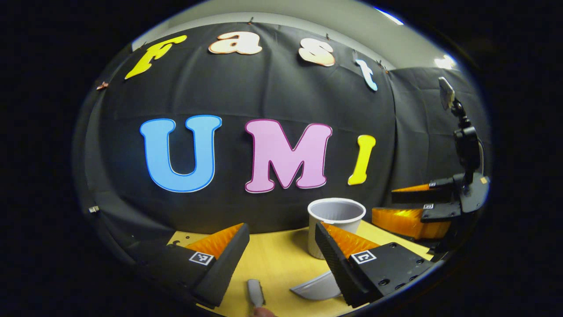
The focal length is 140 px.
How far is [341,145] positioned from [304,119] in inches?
8.66

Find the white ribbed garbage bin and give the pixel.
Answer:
(336, 218)

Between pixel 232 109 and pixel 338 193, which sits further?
pixel 338 193

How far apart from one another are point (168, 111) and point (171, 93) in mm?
77

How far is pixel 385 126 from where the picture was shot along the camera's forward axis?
0.645m

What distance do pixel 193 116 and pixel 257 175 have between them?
0.316 meters

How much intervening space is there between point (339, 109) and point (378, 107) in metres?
0.327

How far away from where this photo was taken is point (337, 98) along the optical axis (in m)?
0.528

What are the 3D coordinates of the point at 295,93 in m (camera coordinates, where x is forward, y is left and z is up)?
(0.466, -0.054, 0.285)

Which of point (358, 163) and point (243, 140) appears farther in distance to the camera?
point (358, 163)

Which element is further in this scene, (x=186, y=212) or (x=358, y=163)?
(x=358, y=163)

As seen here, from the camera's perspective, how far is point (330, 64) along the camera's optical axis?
0.496 m

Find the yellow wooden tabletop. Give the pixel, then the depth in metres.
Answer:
(277, 259), 0.395 metres

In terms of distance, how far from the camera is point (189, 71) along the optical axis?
33.5cm

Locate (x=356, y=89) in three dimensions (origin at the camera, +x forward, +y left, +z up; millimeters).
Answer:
(551, -385, 411)

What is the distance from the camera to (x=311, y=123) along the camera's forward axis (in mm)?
510

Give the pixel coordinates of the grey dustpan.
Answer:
(316,288)

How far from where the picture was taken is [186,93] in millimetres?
351

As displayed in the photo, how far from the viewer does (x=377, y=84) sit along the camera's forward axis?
1.966 feet

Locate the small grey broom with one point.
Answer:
[255,293]

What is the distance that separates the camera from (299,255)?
421 mm
